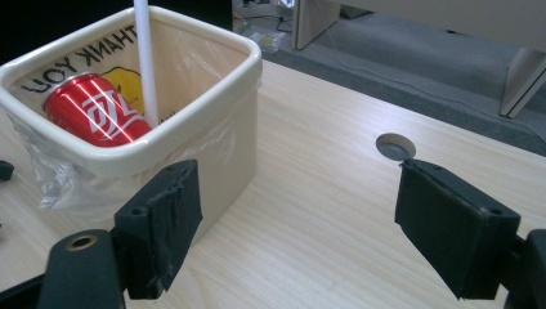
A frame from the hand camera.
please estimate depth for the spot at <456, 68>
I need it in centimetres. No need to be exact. I'd estimate 167 centimetres.
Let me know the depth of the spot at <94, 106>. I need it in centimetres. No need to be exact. Close to 22 centimetres.
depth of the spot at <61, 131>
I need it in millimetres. 164 millimetres, roughly.
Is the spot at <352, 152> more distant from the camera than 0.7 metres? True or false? False
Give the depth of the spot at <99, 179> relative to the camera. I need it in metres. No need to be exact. Maybe 0.17 metres.
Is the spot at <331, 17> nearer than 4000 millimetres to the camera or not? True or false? True
